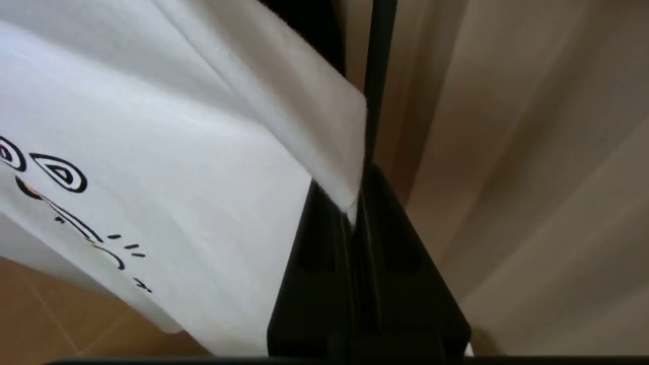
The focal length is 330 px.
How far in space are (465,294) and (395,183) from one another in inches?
15.07

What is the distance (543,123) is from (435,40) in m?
0.208

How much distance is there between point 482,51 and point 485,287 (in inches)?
23.53

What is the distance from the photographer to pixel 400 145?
715mm

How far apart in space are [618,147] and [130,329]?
138.8 cm

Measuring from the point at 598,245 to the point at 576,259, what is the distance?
56mm

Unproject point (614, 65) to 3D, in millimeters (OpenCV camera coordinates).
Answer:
(355, -142, 384)

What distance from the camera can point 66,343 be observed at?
108.3 cm

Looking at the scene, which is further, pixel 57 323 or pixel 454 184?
pixel 57 323

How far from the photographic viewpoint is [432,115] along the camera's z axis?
610 millimetres

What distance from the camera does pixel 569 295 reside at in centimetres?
64.7

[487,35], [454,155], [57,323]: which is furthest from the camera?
[57,323]

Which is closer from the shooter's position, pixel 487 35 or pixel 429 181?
pixel 487 35

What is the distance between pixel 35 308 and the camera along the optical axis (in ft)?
3.795

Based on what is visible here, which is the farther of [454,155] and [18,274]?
[18,274]

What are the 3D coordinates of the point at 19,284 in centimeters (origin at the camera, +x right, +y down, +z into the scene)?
(-114.4, 38.5, 121.5)

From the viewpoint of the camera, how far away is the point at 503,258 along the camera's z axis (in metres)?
0.707

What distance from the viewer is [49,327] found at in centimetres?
111.3

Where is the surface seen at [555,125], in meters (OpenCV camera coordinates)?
(0.346, -0.085, 0.472)

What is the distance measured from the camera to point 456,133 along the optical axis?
600 mm

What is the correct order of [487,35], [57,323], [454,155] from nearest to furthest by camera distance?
[487,35], [454,155], [57,323]

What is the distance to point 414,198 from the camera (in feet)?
2.599

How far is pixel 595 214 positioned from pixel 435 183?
0.924 ft
